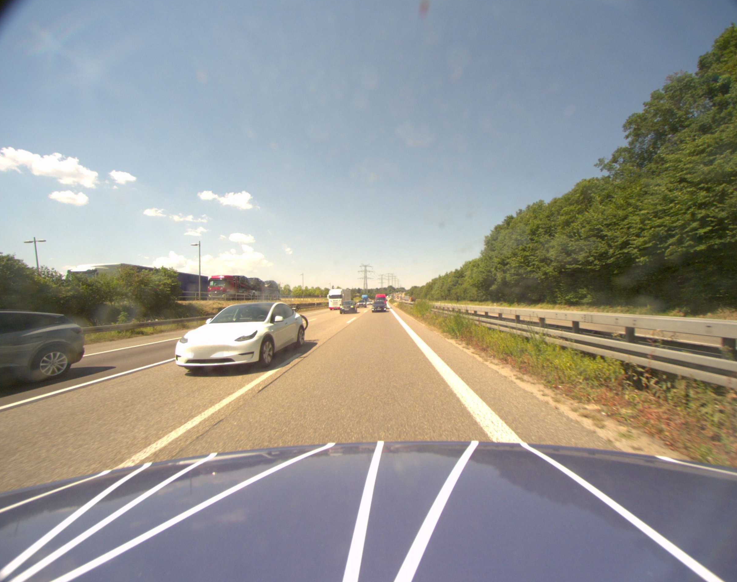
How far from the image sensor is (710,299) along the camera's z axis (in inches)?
842

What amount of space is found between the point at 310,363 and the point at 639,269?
33.9 metres

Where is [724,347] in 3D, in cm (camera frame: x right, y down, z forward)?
(421, 67, 307)

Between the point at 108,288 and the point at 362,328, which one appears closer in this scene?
the point at 362,328

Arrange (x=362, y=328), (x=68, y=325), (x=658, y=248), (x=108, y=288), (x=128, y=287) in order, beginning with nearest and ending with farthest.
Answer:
(x=68, y=325)
(x=362, y=328)
(x=108, y=288)
(x=128, y=287)
(x=658, y=248)

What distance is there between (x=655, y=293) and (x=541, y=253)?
53.1 feet

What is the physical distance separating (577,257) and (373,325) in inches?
1209

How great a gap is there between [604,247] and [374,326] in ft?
94.8

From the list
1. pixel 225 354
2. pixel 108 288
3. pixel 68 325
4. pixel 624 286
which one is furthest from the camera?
pixel 624 286

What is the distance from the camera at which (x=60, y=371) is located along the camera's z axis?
666 centimetres

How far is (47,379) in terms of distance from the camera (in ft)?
21.0

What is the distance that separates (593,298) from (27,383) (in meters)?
44.0

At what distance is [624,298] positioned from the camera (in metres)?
28.8

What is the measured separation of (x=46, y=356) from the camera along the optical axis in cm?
645

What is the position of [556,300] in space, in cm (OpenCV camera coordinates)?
(2871, 151, 4107)

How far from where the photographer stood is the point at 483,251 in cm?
6739

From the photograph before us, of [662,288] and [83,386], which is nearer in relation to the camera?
[83,386]

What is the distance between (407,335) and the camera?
41.2 ft

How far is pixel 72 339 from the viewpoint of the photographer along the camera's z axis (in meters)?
7.01

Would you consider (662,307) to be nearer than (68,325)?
No

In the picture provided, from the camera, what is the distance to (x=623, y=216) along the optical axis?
26.4m

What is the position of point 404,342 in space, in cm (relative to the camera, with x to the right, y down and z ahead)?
(139, 198, 1055)

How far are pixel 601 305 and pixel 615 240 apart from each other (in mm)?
8332
